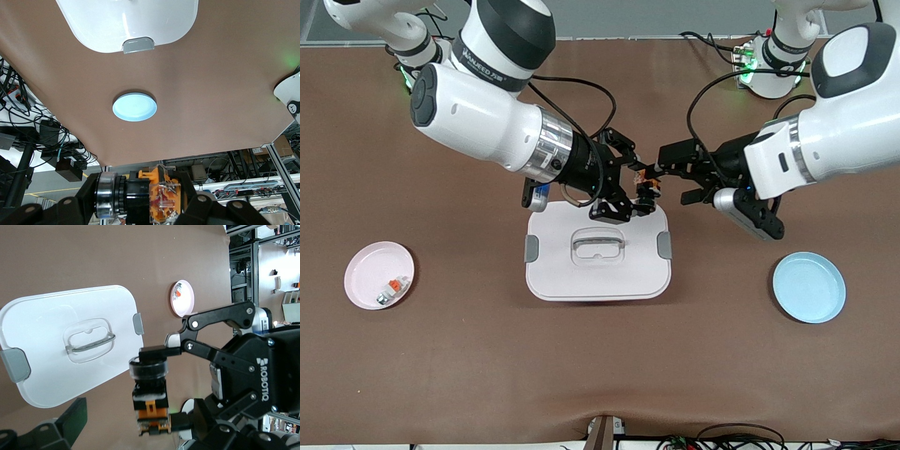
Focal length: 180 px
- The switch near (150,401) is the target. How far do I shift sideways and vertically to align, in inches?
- 0.4 in right / 0.5 in up.
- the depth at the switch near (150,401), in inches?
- 5.8 in.
